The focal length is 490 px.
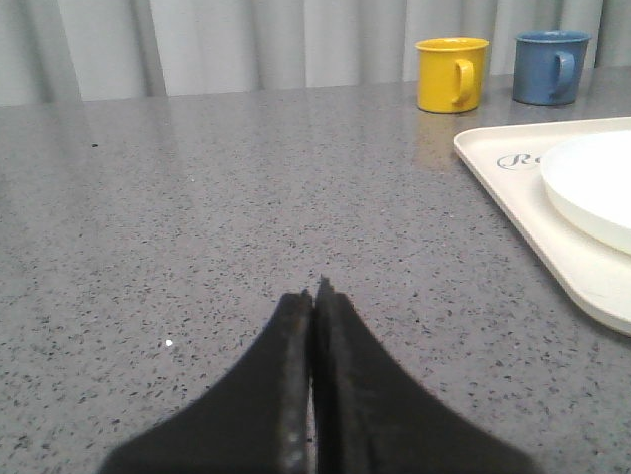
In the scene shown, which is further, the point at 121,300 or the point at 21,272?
the point at 21,272

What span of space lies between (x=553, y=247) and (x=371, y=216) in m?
0.111

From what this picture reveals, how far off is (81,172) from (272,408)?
0.432 meters

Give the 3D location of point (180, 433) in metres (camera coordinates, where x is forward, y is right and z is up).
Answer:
(0.064, -0.017, -0.025)

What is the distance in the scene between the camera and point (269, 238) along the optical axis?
0.313m

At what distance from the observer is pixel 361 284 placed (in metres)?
0.263

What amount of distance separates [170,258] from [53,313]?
69mm

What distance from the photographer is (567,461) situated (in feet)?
0.546

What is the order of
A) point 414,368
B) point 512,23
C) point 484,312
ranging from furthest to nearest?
1. point 512,23
2. point 484,312
3. point 414,368

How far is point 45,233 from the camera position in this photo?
1.114 ft

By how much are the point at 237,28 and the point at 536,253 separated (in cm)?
53.9

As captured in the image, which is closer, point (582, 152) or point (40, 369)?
point (40, 369)

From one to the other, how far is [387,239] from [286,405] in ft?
0.778

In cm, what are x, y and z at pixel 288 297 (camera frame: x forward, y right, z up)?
(11.8, -0.6, -1.4)

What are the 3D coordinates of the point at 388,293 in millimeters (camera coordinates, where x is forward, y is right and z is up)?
(254, 37, -29)

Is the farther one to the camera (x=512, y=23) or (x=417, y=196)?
(x=512, y=23)

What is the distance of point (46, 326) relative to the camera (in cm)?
24.9

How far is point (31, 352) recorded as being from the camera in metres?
0.232

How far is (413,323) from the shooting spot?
0.232m

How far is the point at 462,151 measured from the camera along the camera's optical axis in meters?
0.394

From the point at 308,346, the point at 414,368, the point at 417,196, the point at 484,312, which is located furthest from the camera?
the point at 417,196

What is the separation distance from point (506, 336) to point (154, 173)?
324 mm

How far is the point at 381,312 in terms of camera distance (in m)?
0.241
